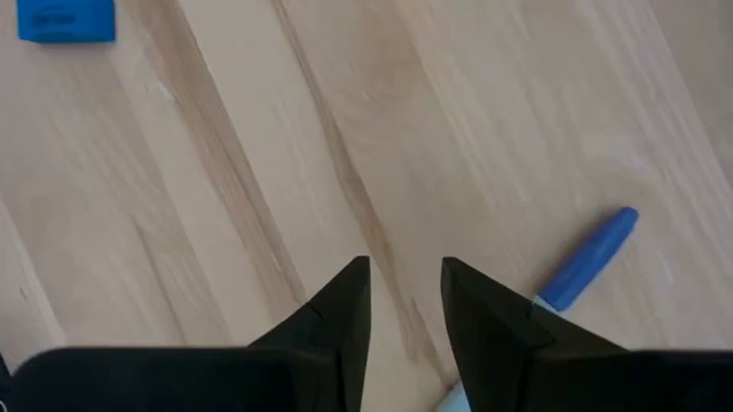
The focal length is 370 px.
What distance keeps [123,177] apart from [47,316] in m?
0.093

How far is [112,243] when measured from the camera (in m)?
0.193

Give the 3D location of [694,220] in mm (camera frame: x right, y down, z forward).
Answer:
(136, 5, 152)

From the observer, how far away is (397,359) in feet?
0.574

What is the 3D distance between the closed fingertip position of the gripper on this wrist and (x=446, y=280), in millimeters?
16

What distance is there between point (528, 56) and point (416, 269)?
10.5cm

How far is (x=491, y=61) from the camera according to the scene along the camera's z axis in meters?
0.159

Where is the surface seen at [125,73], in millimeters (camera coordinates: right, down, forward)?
(-123, -68, 184)

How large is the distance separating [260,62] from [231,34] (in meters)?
0.020

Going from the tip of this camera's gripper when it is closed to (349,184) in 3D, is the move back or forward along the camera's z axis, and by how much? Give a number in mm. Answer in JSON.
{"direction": "forward", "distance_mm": 63}

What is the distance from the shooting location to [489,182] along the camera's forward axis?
0.534 ft

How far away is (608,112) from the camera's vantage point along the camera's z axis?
153mm

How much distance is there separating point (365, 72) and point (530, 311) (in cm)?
13.1

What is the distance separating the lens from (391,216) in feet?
0.559

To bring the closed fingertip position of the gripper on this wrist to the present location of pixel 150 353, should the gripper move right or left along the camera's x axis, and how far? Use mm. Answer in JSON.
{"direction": "left", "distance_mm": 31}

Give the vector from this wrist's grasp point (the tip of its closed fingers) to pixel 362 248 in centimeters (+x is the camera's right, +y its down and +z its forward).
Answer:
(-1.3, 0.1, 6.4)

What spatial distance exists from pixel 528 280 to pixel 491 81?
8.9 cm

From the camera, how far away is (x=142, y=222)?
190mm

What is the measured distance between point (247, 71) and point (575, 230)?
0.544 feet

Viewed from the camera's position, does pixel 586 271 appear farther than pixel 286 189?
No

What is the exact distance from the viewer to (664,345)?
6.18 inches

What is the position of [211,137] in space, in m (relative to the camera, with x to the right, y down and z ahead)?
(-0.077, -0.034, 0.180)

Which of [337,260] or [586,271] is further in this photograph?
[337,260]

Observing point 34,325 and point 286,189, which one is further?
point 34,325

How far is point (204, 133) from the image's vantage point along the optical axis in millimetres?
181
